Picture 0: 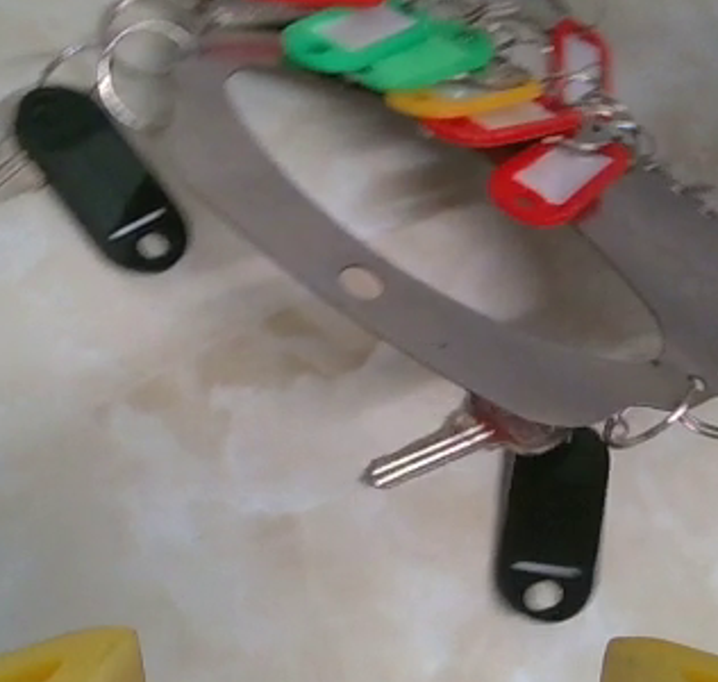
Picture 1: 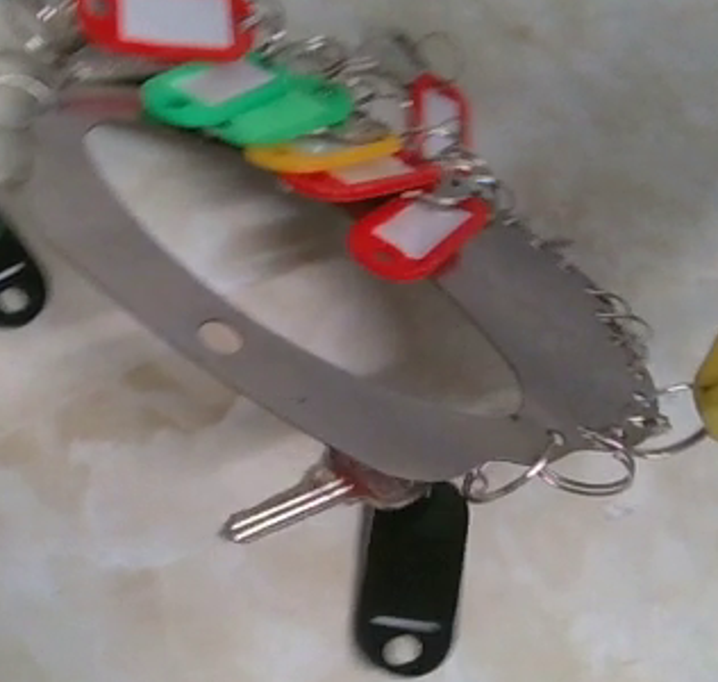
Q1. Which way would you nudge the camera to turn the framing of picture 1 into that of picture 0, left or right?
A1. left

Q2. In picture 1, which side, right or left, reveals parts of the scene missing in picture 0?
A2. right

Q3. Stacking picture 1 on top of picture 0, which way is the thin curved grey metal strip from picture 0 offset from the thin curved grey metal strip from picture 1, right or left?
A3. right

